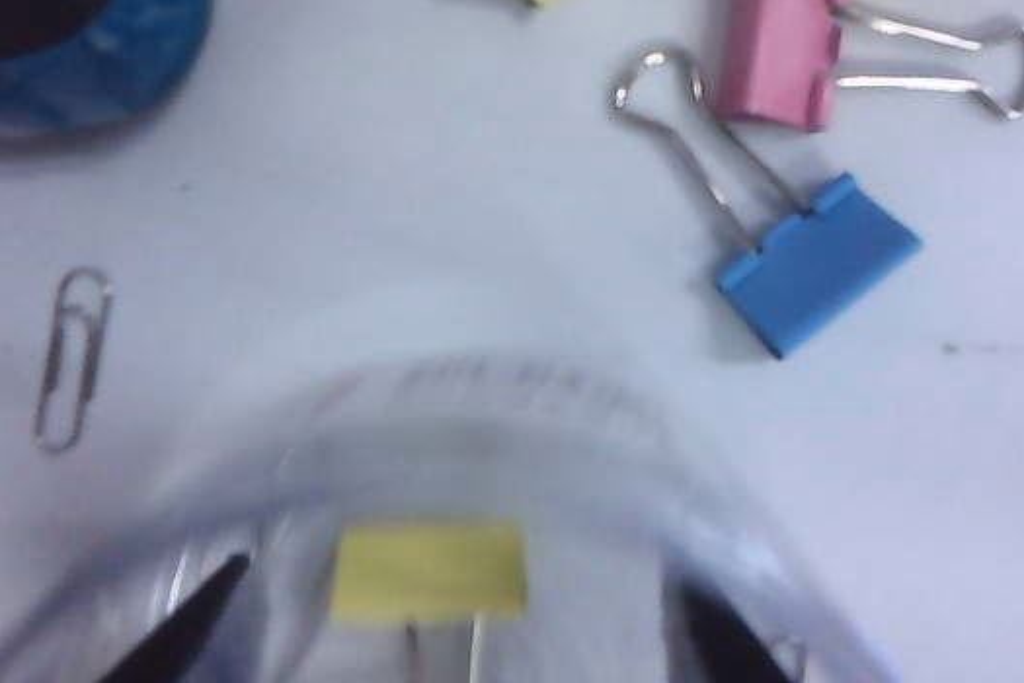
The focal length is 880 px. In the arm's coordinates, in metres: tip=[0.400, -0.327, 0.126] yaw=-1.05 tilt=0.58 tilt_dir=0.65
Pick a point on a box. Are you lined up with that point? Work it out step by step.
Box: at (492, 420)
Where the gripper would land: (504, 485)
Offset right in the image ≈ -0.003 m
Offset up in the image ≈ 0.010 m
Image right, in the arm's axes = (cos(yaw), sin(yaw)) = (cos(-1.05), sin(-1.05)) = (0.498, -0.867)
Image up, in the arm's axes = (-sin(yaw), cos(yaw)) = (0.867, 0.498)
Move = offset right * image right + offset up * image up = -0.003 * (0.498, -0.867) + 0.010 * (0.867, 0.498) = (0.007, 0.008) m
New position = tip + move = (0.400, -0.327) + (0.007, 0.008) = (0.407, -0.319) m
Distance to move = sqrt(0.007^2 + 0.008^2) = 0.011 m
Lined up (within 0.02 m)? 0.011 < 0.02, so yes
